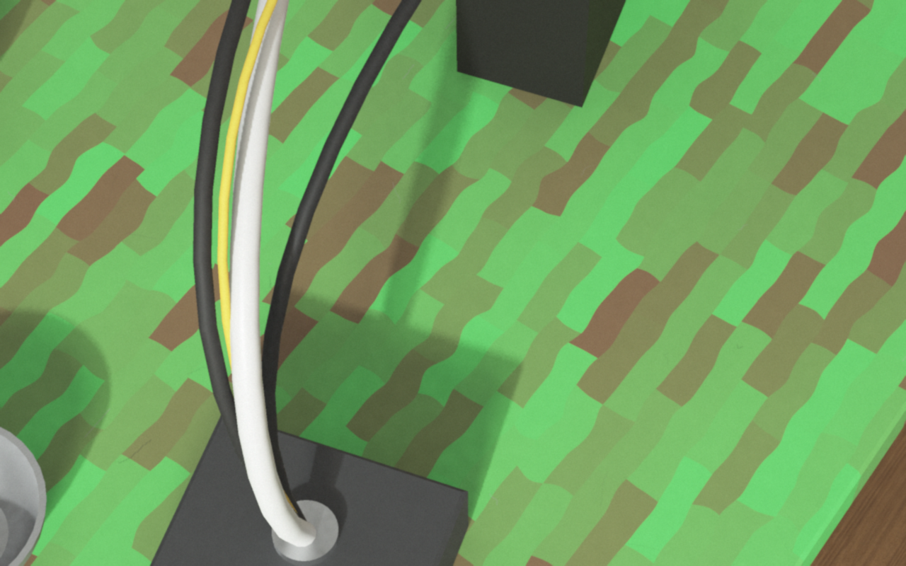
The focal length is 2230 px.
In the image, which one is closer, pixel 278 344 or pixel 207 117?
pixel 207 117

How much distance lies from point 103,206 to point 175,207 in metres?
0.03

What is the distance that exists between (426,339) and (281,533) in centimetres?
15.7

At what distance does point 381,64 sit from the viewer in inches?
32.43

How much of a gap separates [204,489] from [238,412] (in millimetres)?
115

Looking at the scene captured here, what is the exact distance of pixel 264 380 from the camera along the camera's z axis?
0.84 metres

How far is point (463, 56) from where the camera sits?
1056mm

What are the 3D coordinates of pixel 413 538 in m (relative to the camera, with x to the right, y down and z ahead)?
(-0.016, 0.103, 0.902)

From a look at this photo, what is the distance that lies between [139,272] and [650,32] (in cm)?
27.4

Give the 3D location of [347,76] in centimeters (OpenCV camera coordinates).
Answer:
(-5.0, -9.9, 107.0)

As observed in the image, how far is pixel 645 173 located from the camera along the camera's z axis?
1039mm

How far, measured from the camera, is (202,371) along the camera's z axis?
0.99m

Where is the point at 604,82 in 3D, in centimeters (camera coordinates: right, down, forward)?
(7.3, -9.6, 106.6)

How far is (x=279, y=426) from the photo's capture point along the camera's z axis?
3.187ft

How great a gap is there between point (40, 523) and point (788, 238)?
1.180ft

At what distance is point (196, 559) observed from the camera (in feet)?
2.94

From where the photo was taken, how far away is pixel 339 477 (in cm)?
91.6

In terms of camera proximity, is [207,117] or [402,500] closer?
[207,117]

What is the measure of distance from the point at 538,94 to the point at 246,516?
27.0 centimetres

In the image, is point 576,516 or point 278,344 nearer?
point 278,344

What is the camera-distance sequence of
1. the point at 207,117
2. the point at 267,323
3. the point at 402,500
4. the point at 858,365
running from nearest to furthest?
the point at 207,117 < the point at 267,323 < the point at 402,500 < the point at 858,365

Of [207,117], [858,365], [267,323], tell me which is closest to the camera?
[207,117]

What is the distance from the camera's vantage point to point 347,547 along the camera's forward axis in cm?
90.0
